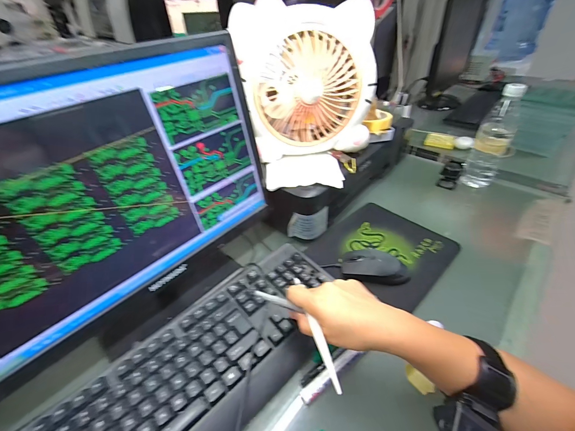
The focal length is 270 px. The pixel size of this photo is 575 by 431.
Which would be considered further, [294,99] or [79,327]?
[294,99]

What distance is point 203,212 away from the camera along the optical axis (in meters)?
0.414

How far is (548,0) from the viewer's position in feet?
3.917

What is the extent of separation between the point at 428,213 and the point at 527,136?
0.388 metres

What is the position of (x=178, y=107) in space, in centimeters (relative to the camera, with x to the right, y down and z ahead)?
(-13.7, -13.7, 34.0)

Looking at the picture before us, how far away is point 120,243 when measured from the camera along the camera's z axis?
0.339 metres

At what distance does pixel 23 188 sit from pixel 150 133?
0.133 m

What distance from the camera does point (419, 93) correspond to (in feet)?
3.864

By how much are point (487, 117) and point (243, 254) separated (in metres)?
0.583

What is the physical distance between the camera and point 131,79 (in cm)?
30.3

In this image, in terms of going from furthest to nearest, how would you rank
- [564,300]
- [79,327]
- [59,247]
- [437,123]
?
[437,123], [564,300], [79,327], [59,247]

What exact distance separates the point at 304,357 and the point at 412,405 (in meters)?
0.160

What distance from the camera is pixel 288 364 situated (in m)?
0.356

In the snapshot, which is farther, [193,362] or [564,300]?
[564,300]

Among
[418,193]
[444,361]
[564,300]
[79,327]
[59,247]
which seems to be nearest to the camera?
[444,361]

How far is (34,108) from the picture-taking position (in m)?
0.251

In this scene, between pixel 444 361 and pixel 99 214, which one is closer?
pixel 444 361

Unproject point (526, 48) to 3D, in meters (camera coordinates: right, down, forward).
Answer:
(1.135, -0.793, 1.282)

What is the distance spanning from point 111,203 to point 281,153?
0.306 meters

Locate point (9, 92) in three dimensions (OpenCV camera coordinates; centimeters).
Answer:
(-24.5, -10.9, 23.8)

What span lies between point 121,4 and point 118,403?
2337mm

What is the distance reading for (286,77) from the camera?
454mm

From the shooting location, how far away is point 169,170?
357mm
